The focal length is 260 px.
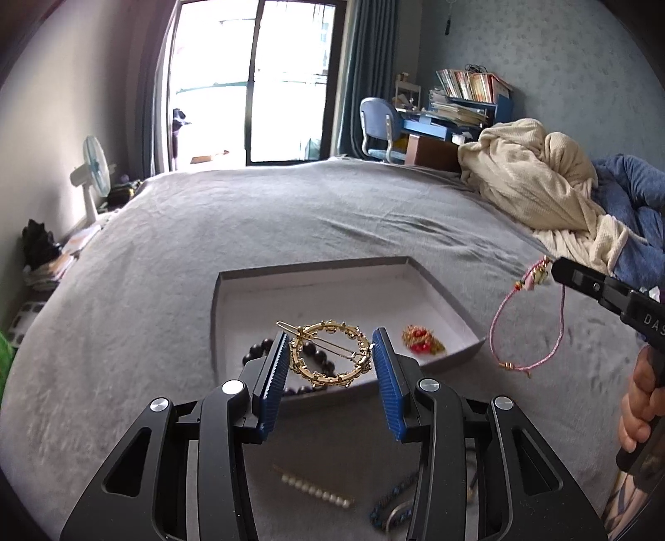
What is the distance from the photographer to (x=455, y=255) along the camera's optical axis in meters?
0.49

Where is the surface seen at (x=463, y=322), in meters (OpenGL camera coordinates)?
(0.170, -0.062, -0.299)

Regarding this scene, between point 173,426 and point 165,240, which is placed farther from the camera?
point 165,240

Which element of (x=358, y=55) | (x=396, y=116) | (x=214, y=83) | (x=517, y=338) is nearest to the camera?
(x=517, y=338)

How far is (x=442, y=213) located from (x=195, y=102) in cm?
276.0

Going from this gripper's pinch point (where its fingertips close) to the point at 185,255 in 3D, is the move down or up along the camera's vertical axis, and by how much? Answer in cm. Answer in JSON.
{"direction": "up", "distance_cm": 6.8}

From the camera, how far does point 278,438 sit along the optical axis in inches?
7.02

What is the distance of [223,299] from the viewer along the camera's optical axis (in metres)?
0.30

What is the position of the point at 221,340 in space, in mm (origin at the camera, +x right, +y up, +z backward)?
(-118, -69, -248)

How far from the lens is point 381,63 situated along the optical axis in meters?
1.75

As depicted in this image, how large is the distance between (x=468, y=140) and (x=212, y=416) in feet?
5.09

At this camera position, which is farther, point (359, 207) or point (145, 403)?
point (359, 207)

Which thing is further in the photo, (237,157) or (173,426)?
(237,157)

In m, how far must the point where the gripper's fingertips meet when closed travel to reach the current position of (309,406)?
0.10

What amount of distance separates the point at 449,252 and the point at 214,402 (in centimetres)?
52.4

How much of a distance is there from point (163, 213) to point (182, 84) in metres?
2.58

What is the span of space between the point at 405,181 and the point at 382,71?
1735 millimetres

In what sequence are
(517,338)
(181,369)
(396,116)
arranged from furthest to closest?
(396,116), (517,338), (181,369)

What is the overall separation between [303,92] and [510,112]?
1914mm

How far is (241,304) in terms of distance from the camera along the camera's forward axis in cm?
30.9

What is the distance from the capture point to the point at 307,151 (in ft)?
7.99

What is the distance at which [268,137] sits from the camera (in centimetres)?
233.3

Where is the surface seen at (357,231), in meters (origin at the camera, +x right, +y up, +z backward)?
(0.053, 0.092, -0.533)

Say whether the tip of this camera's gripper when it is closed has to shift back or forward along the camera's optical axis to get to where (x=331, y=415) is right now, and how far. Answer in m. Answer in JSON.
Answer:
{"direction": "forward", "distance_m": 0.073}

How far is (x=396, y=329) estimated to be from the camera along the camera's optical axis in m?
0.31

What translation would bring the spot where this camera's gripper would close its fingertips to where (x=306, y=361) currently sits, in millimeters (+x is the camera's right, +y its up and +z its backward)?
(-27, -54, -120)

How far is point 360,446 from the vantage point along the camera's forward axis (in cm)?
18.0
